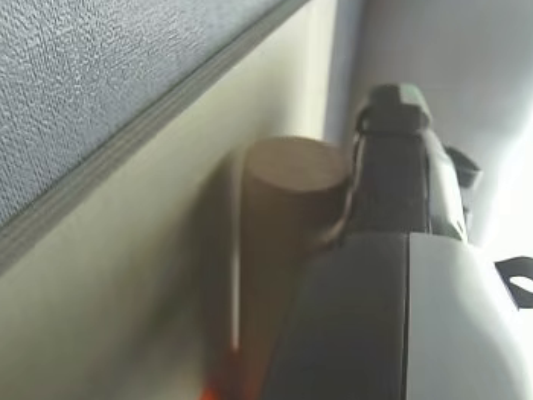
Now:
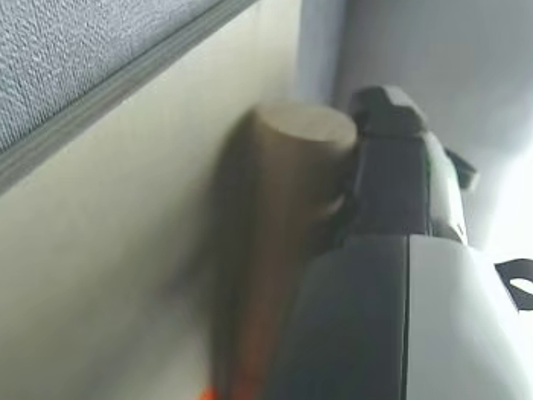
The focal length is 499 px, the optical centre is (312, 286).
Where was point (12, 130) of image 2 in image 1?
[170, 82]
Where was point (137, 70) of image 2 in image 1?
[234, 48]
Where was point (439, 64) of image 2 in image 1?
[441, 57]
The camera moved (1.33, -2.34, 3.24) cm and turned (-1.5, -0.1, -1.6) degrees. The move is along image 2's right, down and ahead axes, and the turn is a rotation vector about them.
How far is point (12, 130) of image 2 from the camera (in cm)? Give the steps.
Same point in image 1: (170, 82)
Lens distortion: small
Corrected for the turn = (170, 82) rotated by (1.5, 0.1, 1.6) degrees = (175, 63)
Parallax in x = 175 - 12 = 163 px
Pixels from centre = 175 - 312 = -137 px
Depth = (focal length · move right - pixels from centre · move ahead) / parallax = (499 · 1.33 - (-137) · 3.24) / 163 = (663.67 - (-443.88)) / 163 = 1107.55 / 163 = 6.8 cm
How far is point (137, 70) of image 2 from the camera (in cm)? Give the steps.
Same point in image 1: (234, 48)
Lens distortion: small
Corrected for the turn = (234, 48) rotated by (1.5, 0.1, 1.6) degrees = (241, 30)
Parallax in x = 241 - 137 = 104 px
Pixels from centre = 241 - 312 = -71 px
Depth = (focal length · move right - pixels from centre · move ahead) / parallax = (499 · 1.33 - (-71) · 3.24) / 104 = (663.67 - (-230.04)) / 104 = 893.71 / 104 = 8.6 cm
